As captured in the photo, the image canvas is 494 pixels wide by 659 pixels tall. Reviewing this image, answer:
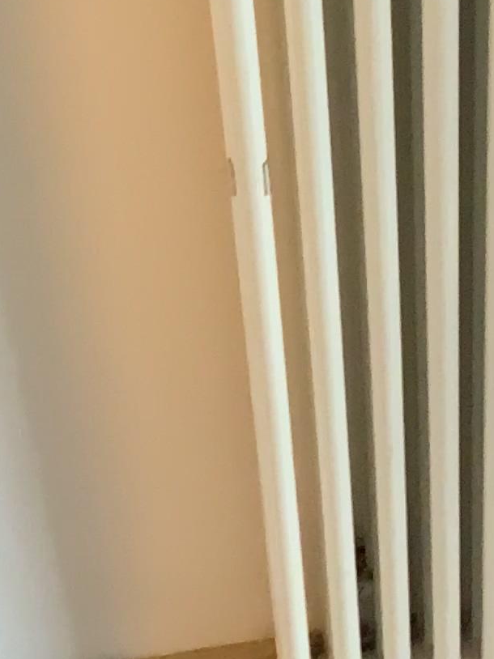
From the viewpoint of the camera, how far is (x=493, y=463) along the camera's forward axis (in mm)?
1083

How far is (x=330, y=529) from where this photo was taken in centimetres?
110

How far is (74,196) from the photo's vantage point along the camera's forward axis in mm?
1036

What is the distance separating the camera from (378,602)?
1144 millimetres

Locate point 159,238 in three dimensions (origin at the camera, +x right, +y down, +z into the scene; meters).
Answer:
(-0.07, -0.08, 1.07)

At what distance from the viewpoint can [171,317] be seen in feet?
3.64

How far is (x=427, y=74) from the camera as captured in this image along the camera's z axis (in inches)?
34.3

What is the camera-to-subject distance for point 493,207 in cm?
96

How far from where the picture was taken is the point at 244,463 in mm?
1210

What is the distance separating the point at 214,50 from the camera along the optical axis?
0.93 meters
